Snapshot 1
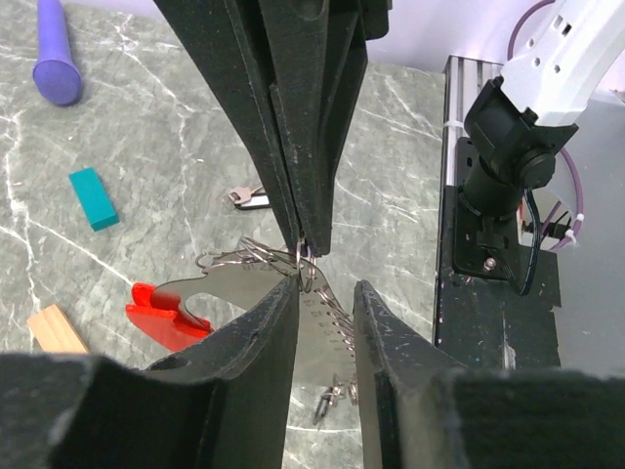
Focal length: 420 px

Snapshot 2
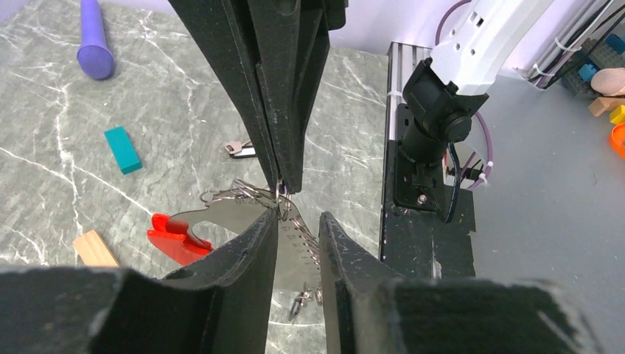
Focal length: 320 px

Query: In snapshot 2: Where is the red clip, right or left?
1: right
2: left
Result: 2
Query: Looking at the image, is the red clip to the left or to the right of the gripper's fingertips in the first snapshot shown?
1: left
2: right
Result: 1
